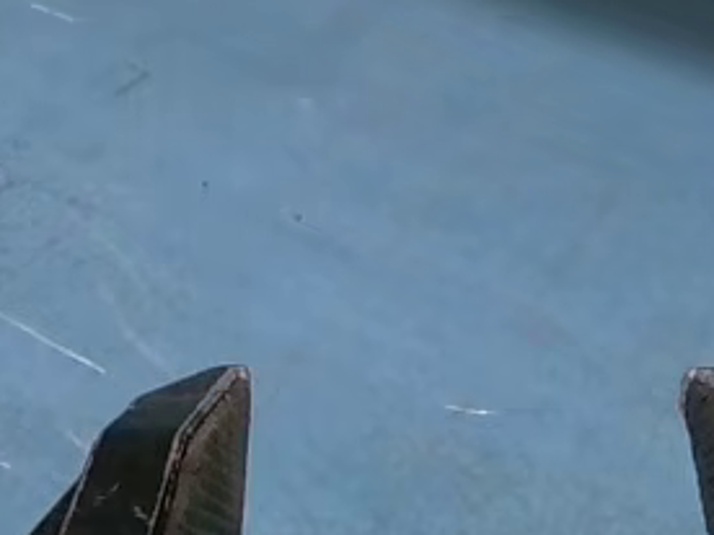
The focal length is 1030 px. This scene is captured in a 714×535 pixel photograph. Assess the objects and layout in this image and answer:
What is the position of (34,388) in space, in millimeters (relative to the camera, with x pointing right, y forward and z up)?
(-73, 230, -28)

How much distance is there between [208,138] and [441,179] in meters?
0.07

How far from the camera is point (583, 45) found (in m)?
0.37

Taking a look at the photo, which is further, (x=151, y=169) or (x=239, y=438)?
(x=151, y=169)

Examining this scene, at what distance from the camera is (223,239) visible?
275 millimetres

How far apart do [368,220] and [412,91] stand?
7.3 centimetres

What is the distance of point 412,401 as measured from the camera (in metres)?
0.23

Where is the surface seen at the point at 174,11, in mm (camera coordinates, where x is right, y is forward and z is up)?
(-66, 375, 93)

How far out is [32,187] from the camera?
0.948ft

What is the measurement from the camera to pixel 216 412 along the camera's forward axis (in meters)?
0.09

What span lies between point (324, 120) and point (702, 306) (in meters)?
0.13

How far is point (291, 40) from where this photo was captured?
0.36 m

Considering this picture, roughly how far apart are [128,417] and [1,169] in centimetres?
22.9

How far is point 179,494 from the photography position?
0.07 metres

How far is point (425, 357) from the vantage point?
24.4 centimetres

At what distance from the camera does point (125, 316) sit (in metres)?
0.25

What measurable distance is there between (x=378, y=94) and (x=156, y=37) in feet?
0.27

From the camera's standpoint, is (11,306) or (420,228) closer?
(11,306)

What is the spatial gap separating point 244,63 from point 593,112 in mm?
117

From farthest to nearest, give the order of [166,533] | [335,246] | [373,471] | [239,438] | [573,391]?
[335,246], [573,391], [373,471], [239,438], [166,533]

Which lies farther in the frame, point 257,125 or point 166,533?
point 257,125

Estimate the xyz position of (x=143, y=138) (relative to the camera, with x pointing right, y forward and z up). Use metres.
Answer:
(-0.065, 0.311, 0.039)

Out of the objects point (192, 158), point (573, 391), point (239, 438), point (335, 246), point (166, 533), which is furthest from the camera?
point (192, 158)
